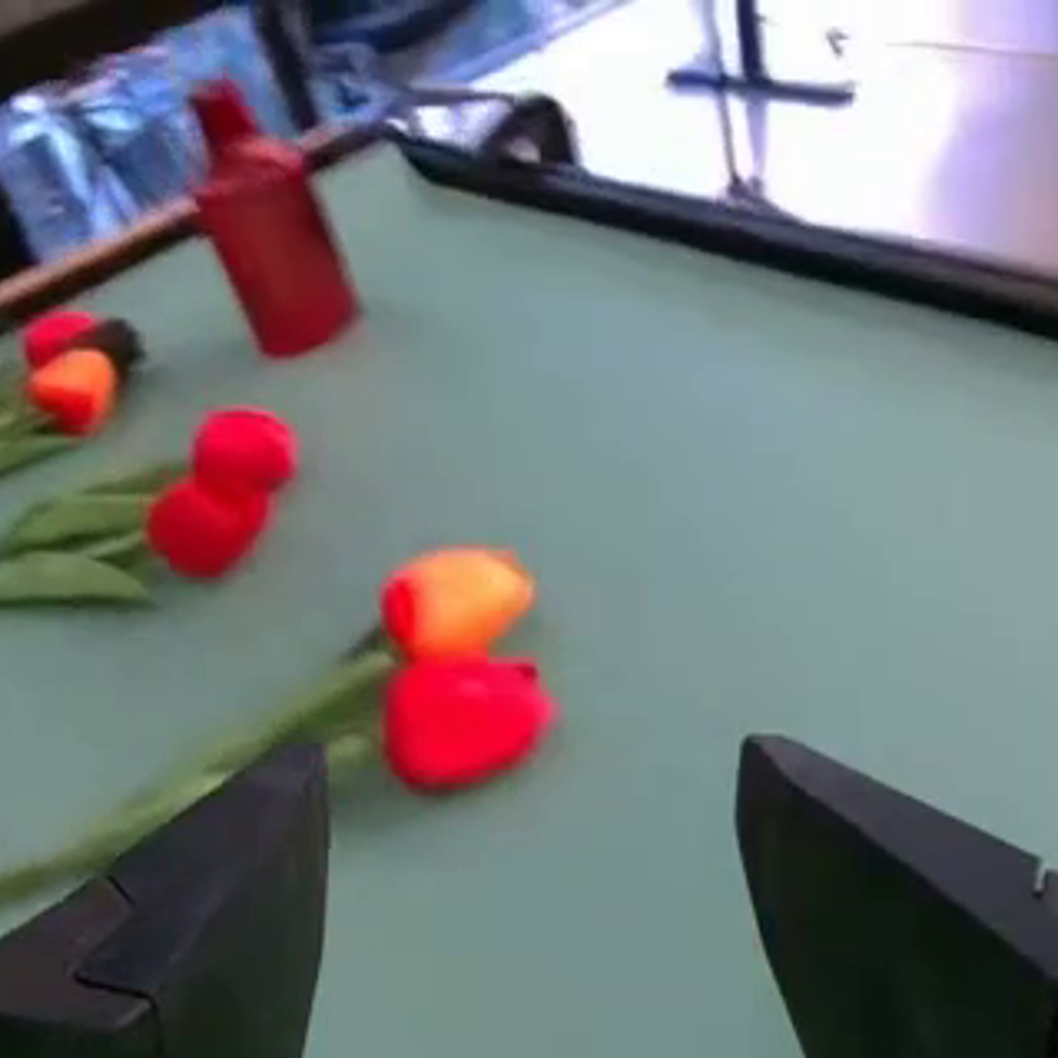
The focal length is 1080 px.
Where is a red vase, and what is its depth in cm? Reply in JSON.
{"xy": [270, 217], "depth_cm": 50.6}
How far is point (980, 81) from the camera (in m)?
2.767
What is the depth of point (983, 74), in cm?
280.4
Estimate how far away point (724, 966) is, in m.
0.233
